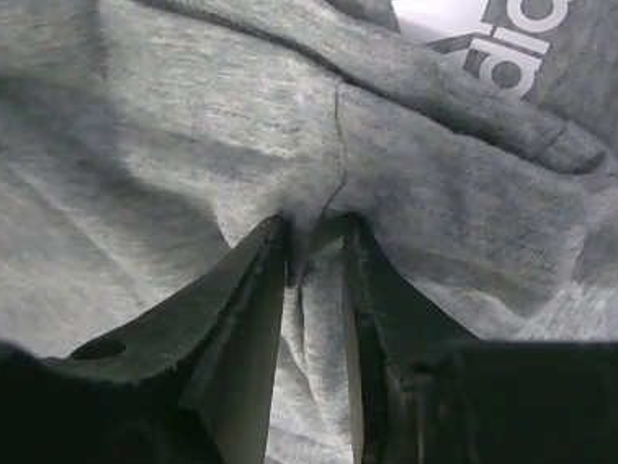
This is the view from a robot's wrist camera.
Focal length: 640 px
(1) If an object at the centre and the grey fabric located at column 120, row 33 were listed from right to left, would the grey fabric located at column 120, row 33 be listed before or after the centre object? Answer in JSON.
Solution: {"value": "after"}
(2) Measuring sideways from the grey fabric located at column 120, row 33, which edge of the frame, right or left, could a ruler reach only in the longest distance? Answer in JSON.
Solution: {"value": "right"}
